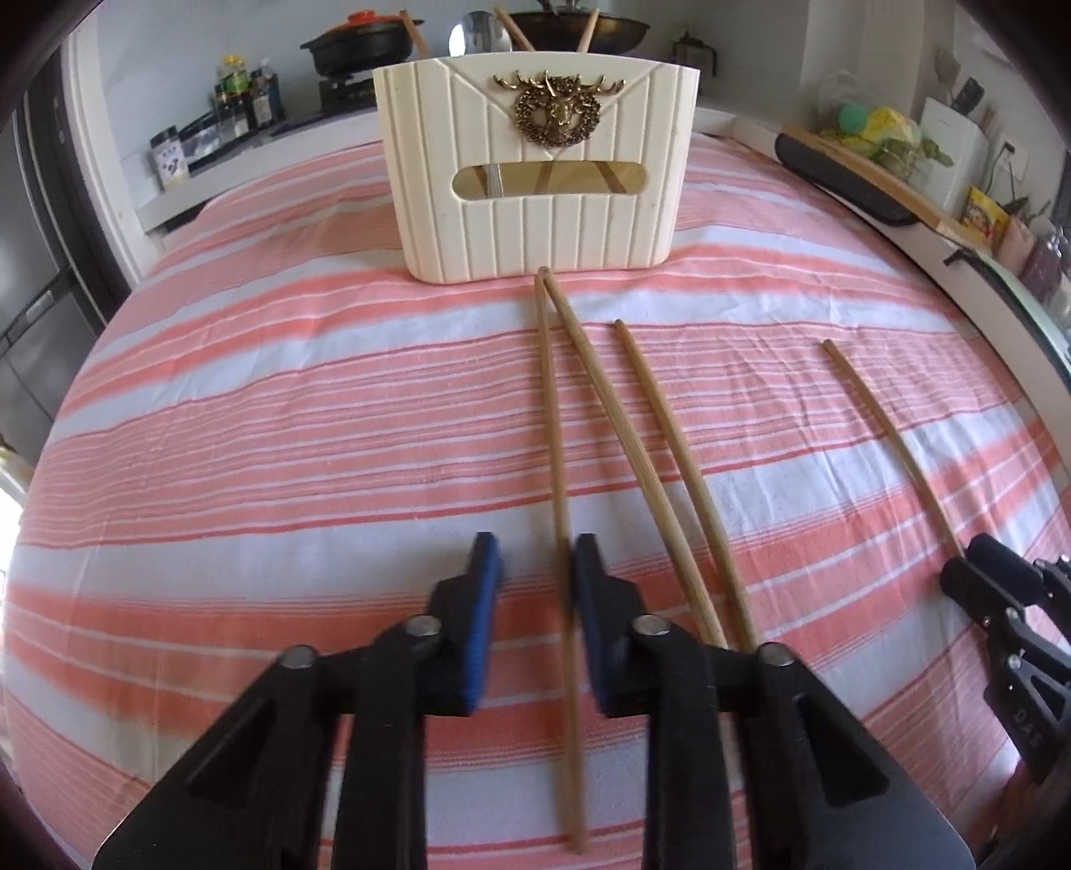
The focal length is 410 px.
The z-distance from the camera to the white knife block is 137 millimetres.
